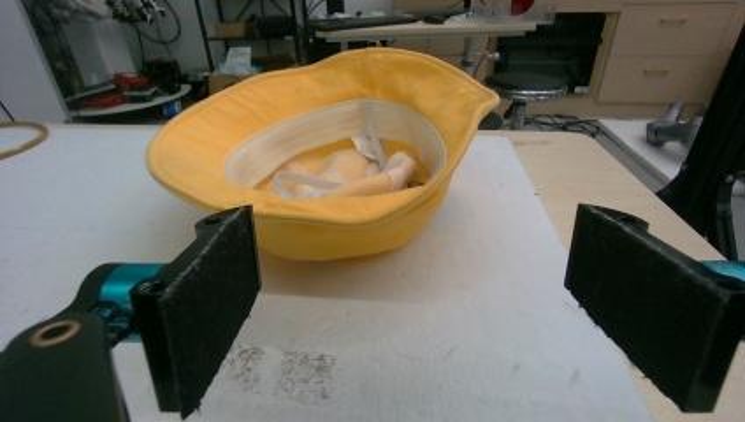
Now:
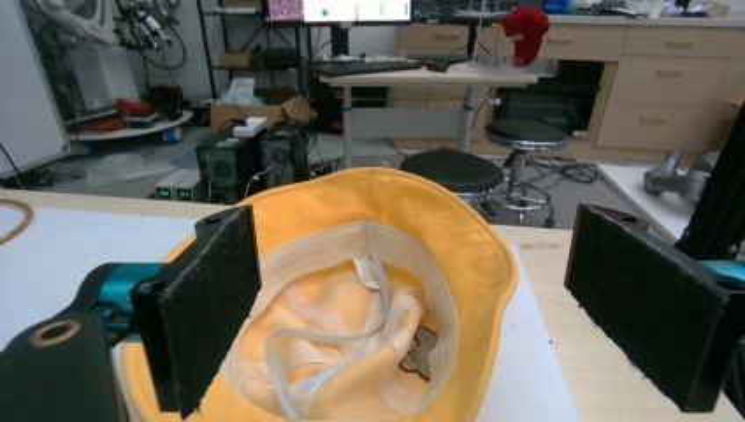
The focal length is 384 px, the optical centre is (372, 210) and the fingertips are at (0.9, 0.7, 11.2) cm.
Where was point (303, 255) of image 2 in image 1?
[304, 130]
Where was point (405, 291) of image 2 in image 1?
[400, 152]
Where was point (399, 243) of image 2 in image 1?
[393, 115]
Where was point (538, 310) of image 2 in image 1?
[526, 175]
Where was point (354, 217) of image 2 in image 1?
[350, 95]
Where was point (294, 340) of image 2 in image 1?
[298, 184]
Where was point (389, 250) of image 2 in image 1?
[384, 124]
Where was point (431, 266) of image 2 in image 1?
[422, 123]
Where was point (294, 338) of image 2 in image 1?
[298, 183]
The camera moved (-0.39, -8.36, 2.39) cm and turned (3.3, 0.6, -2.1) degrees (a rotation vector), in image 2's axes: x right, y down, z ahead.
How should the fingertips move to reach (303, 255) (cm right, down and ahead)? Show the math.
Match in image 1: (304, 130)
Lens distortion: small
With the camera's turn undone = (304, 130) rotated by (-3.3, -0.6, 2.1) degrees = (303, 150)
Shift in y = 150 - 255 = -105 px
Pixels from centre = 150 - 210 = -60 px
Depth = (focal length * move down - pixels from centre * move ahead) / shift = (384 * (-8.36) - (-60) * 2.39) / (-105) = (-3210.24 - (-143.4)) / (-105) = -3066.84 / (-105) = 29.2 cm
Right of the camera = (x - centre x) * depth / focal length = (303 - 372) * 29.2 / 384 = -5.2 cm
Down from the camera = (y - centre y) * depth / focal length = (255 - 210) * 29.2 / 384 = 3.4 cm
Offset = (right, down, depth) - fingertips = (-5.2, 3.4, 29.2) - (0.9, 0.7, 11.2) = (-6.1, 2.7, 18.0) cm
Between the fingers? no
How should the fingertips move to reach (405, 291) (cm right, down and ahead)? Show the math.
Match in image 1: (400, 152)
Lens distortion: small
With the camera's turn undone = (400, 152) rotated by (-3.3, -0.6, 2.1) degrees = (397, 175)
Shift in y = 175 - 291 = -116 px
Pixels from centre = 175 - 210 = -35 px
Depth = (focal length * move down - pixels from centre * move ahead) / shift = (384 * (-8.36) - (-35) * 2.39) / (-116) = (-3210.24 - (-83.65)) / (-116) = -3126.59 / (-116) = 27.0 cm
Right of the camera = (x - centre x) * depth / focal length = (405 - 372) * 27.0 / 384 = 2.3 cm
Down from the camera = (y - centre y) * depth / focal length = (291 - 210) * 27.0 / 384 = 5.7 cm
Offset = (right, down, depth) - fingertips = (2.3, 5.7, 27.0) - (0.9, 0.7, 11.2) = (1.4, 5.0, 15.8) cm
Between the fingers? no
